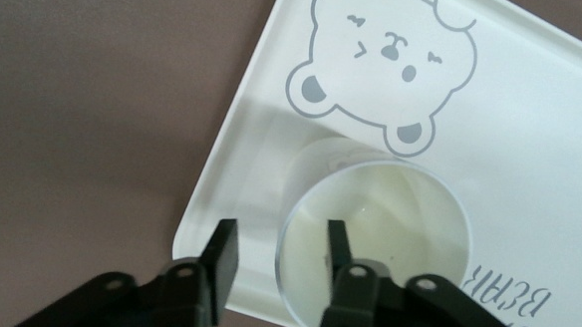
The straight-line distance between the gripper tips and the tray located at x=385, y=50 is 120 millimeters.
The straight-line distance between the gripper tips and the white cup is 69 millimeters.
